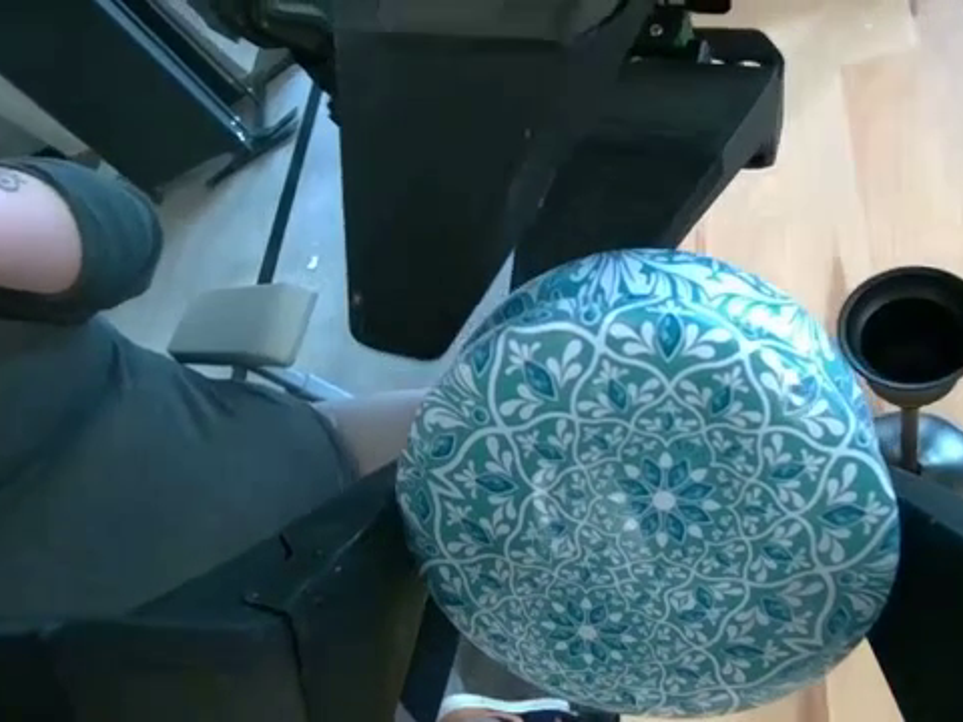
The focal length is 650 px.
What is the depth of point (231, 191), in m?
2.356
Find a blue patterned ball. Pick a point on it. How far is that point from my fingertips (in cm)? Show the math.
Where the fingertips would meet: at (643, 469), depth ≈ 10.9 cm
Blue patterned ball: at (645, 492), depth ≈ 7.8 cm
Ahead = object depth - fingertip depth = 7.8 - 10.9 = -3.1 cm
Right of the fingertips ≈ -0.3 cm
Down from the fingertips ≈ -0.2 cm
Straight-line distance = √(ahead² + right² + down²) = √((-3.1)² + (-0.3)² + (-0.2)²) = 3.1 cm
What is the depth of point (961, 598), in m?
0.072
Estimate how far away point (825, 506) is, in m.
0.075
